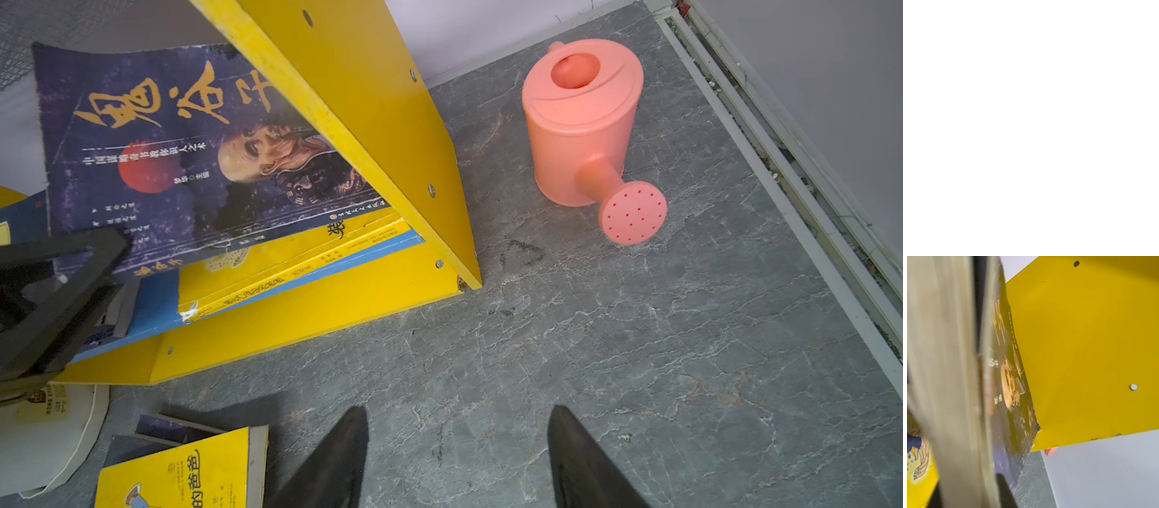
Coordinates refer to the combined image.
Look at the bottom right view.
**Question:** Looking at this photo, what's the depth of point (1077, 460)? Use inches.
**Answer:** 23.3

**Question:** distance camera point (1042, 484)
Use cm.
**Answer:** 55.7

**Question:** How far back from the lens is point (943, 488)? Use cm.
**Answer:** 5.9

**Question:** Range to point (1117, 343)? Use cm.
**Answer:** 22.8

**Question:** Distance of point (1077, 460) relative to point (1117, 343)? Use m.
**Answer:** 0.418

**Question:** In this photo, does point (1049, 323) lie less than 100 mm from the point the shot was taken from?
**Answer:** No.

